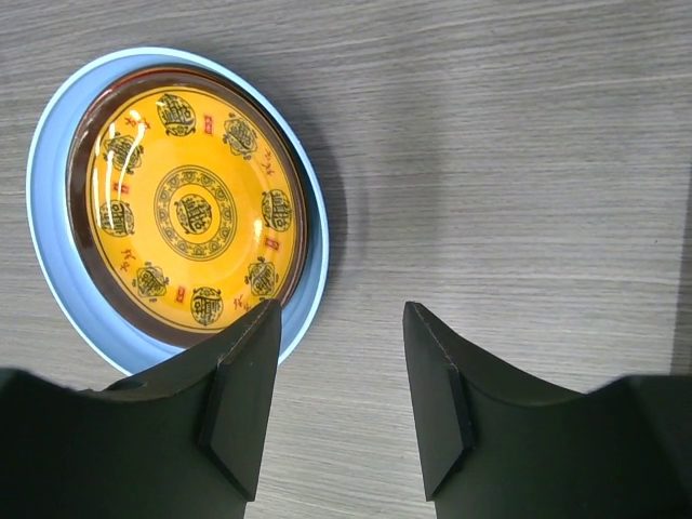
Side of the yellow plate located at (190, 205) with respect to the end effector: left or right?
left
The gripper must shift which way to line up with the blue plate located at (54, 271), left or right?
left
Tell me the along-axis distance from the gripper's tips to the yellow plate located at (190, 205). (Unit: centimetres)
about 9.4 cm
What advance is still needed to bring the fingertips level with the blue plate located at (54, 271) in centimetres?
about 8.5 cm
